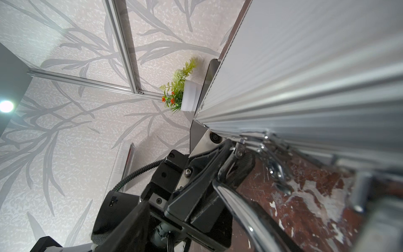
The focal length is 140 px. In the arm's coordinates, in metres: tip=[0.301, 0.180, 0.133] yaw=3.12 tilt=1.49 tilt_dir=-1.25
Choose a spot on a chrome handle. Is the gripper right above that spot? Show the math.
Chrome handle: at (235, 196)
Going straight down, the gripper lands at: (347, 221)
Gap right in the picture ≈ 0.015 m (as if seen from straight overhead; perspective puts the point's pixel left of the landing spot)
Gap up in the picture ≈ 0.004 m
Picture right, in the arm's axes = (cos(yaw), sin(yaw)) = (cos(3.12), sin(3.12)) = (-1.000, 0.022)
Picture up, in the arm's axes = (-sin(yaw), cos(yaw)) = (-0.022, -1.000)
Move = gap right × picture right + gap up × picture up = 0.015 × (-1.000, 0.022) + 0.004 × (-0.022, -1.000) = (-0.015, -0.004) m
Target = tip + move = (0.301, 0.180) + (-0.015, -0.004) = (0.286, 0.176) m
Length of the move = √((-0.015)² + (-0.004)²) = 0.016 m
Lined up (within 0.02 m)? 0.016 < 0.02, so yes
